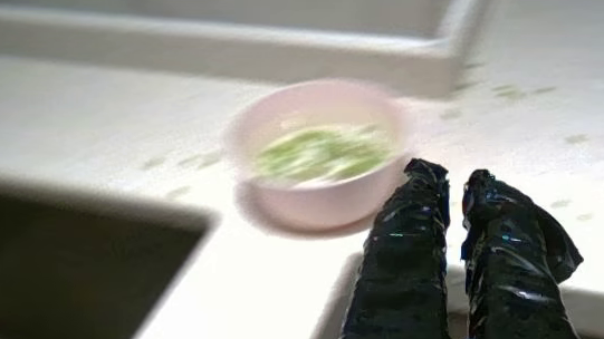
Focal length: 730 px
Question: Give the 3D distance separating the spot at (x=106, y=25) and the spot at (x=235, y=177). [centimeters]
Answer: 22.3 cm.

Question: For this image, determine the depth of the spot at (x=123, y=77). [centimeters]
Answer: 66.5 cm.

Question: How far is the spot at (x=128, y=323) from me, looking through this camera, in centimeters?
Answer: 62.7 cm.

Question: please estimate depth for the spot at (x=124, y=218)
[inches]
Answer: 21.4 in.

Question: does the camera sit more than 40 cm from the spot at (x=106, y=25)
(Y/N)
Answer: Y.

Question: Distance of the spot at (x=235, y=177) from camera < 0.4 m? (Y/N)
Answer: N.

